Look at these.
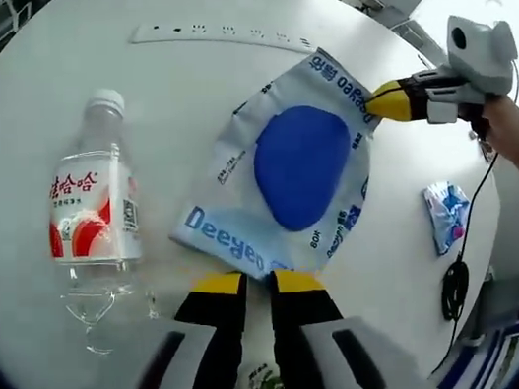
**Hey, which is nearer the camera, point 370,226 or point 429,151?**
point 370,226

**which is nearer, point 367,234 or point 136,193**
point 136,193

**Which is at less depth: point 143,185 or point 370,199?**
point 143,185

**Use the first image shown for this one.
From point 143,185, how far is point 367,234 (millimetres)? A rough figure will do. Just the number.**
198

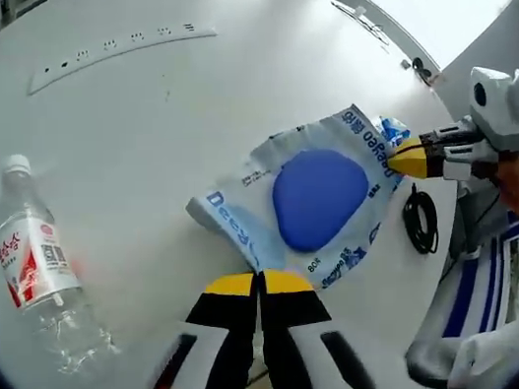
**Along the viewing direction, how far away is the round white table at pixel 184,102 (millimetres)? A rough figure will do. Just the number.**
184

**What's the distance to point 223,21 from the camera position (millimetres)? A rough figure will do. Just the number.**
264

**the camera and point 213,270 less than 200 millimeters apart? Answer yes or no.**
Yes.

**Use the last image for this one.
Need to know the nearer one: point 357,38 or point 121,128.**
point 121,128

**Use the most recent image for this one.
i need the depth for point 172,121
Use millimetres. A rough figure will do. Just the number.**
173

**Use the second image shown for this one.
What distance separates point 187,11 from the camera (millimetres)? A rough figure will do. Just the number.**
247

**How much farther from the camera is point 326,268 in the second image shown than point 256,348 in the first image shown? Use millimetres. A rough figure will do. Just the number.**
27

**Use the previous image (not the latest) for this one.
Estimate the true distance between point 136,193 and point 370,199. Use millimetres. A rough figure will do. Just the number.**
212

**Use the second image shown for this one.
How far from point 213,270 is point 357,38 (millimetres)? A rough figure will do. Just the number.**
816

